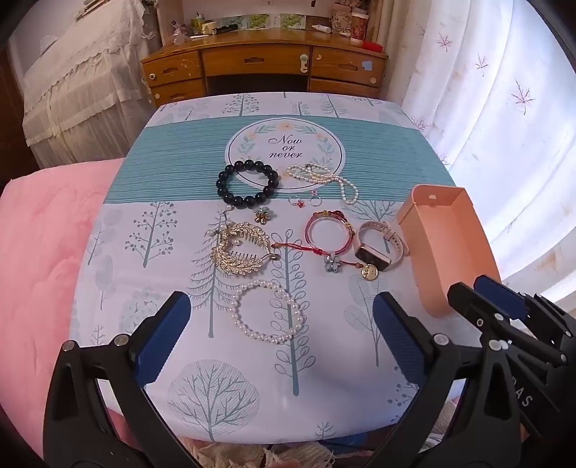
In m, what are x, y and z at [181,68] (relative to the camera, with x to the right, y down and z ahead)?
(-0.491, -0.768, 0.792)

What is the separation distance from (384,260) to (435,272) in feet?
0.212

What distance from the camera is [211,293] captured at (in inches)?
9.15

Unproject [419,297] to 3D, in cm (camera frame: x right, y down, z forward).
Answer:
(17.2, 8.9, 22.8)

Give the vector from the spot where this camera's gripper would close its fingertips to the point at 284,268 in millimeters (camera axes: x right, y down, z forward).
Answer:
(3, 13, 121)

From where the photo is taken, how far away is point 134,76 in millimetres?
792

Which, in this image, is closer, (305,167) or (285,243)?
(285,243)

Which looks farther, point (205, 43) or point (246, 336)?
point (205, 43)

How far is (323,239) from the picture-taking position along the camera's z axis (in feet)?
0.892

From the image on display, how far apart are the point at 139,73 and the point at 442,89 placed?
1390mm

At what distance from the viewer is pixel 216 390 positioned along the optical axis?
17.6 cm

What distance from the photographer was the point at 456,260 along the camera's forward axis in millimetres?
250

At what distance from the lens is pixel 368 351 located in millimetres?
199

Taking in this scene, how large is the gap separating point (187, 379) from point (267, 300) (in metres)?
0.131

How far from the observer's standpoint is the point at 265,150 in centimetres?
36.2

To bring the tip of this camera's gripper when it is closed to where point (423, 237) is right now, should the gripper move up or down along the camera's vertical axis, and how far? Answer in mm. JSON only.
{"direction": "up", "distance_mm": 22}

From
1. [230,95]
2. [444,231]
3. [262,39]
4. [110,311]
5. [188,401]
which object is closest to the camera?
[188,401]

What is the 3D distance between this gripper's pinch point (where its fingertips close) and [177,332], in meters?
0.068

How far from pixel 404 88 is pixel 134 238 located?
93.2 centimetres

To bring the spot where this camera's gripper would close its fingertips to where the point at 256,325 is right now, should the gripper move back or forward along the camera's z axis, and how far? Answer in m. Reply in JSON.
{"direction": "forward", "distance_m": 0.086}

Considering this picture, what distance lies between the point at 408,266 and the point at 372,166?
18.3 centimetres

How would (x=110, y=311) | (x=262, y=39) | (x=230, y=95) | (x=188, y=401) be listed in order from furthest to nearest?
(x=262, y=39) > (x=230, y=95) > (x=110, y=311) > (x=188, y=401)

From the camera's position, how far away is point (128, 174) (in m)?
0.341

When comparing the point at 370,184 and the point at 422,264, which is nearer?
the point at 422,264

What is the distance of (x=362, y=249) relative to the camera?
0.242 m

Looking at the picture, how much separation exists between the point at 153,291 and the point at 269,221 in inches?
6.92

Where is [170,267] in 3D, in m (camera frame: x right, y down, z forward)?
(-0.140, 0.051, 0.248)
